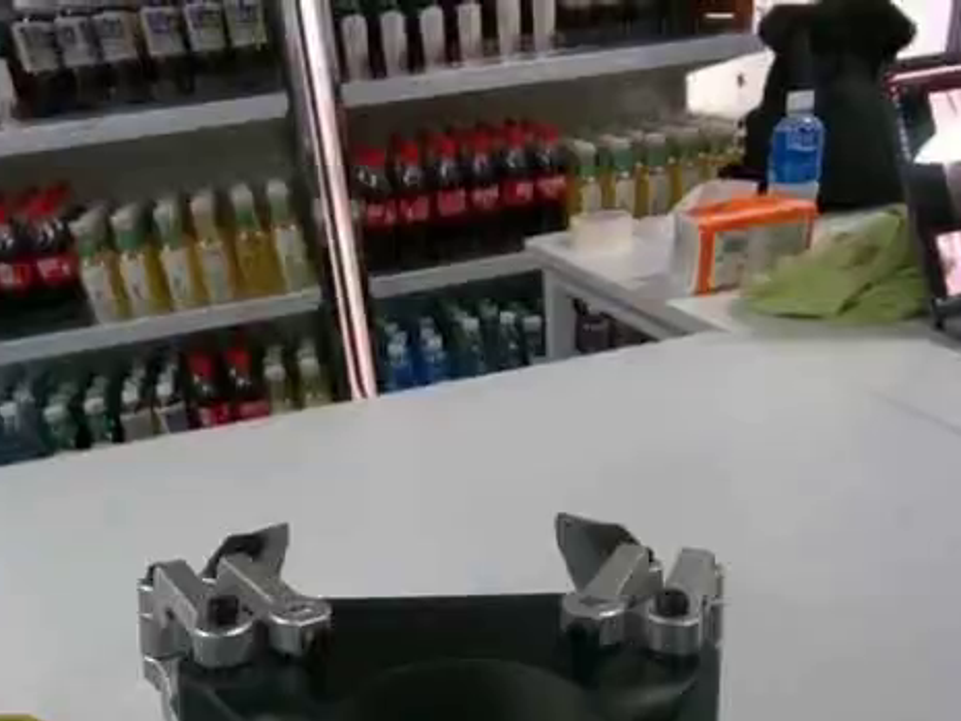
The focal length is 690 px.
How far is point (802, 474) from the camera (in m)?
0.440
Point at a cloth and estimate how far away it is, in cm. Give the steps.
Position in the image: (852, 284)
Edges: (819, 241), (859, 323)
Size in pixels = sqrt((859 - 819)^2 + (323 - 241)^2) = 91 px
Physical size ≈ 9.4 cm
Depth = focal length * physical size / size in pixels = 690 * 9.4 / 91 = 71.3 cm
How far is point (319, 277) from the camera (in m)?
1.341
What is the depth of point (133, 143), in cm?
148.9
